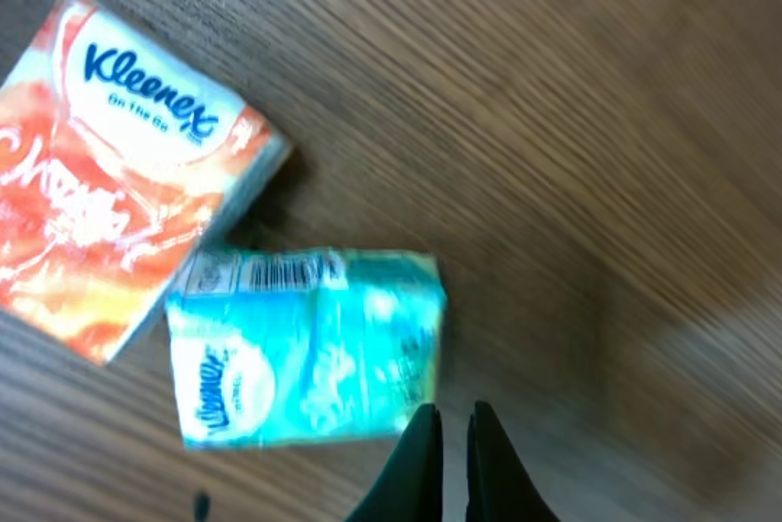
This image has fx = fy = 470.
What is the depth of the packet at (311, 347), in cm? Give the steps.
True size ≈ 6.7 cm
Edge pixels: (172, 350), (438, 346)
Size in pixels = √((438 - 172)² + (350 - 346)²) = 266 px
Depth = focal length × true size / size in pixels = 470 × 6.7 / 266 = 11.8 cm
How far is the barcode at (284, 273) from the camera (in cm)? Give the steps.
True size ≈ 2.3 cm
Edge pixels: (249, 275), (341, 271)
Size in pixels = √((341 - 249)² + (275 - 271)²) = 92 px
Depth = focal length × true size / size in pixels = 470 × 2.3 / 92 = 11.8 cm
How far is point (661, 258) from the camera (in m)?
0.176
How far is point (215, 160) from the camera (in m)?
0.112
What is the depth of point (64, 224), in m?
0.108
